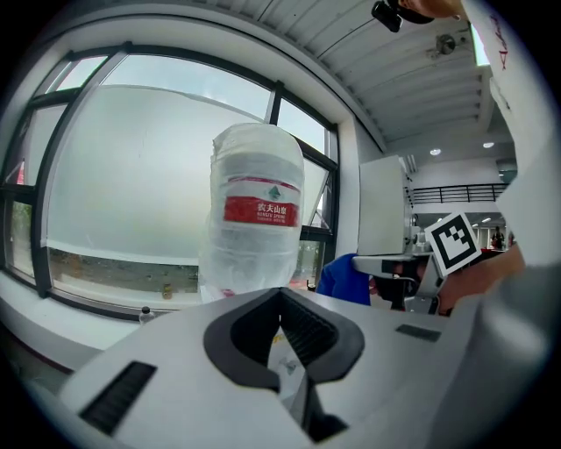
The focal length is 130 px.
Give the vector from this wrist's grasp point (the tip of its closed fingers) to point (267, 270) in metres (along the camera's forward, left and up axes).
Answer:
(0.179, 0.038, -0.051)

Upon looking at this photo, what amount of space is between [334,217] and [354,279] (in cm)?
132.8

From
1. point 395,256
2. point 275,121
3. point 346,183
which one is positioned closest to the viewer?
point 395,256

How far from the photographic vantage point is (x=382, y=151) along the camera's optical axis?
1995 millimetres

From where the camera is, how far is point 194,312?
0.201 feet

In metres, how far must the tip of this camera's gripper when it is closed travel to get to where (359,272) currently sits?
0.169

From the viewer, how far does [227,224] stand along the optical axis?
0.274m

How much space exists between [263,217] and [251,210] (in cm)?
2.9

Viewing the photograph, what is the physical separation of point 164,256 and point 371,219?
65.48 inches

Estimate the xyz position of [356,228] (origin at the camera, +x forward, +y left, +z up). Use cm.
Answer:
(123.8, -76.4, -4.0)

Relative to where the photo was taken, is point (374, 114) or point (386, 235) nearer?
point (386, 235)

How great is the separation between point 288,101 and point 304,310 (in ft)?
5.909

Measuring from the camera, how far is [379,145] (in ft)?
6.134

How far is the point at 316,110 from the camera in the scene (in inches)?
53.37

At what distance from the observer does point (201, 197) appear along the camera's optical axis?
775 mm

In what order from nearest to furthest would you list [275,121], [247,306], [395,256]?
[247,306] < [395,256] < [275,121]

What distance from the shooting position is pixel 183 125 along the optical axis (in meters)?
0.674

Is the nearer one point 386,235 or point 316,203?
point 386,235

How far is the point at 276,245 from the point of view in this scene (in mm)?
293

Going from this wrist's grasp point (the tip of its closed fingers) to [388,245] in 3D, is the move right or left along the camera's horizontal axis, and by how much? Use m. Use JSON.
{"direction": "right", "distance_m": 0.924}

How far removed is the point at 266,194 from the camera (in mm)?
274

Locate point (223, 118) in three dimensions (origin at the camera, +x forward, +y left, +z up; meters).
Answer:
(0.826, 0.444, 0.825)

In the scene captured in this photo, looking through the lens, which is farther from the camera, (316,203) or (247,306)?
(316,203)

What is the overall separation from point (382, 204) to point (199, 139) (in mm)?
1581

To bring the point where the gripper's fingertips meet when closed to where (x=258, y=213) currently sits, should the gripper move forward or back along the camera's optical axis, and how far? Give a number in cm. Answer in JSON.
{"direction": "forward", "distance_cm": 16.1}

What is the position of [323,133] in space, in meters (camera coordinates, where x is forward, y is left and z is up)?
(1.526, -0.574, 1.216)

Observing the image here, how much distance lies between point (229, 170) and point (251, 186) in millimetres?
70
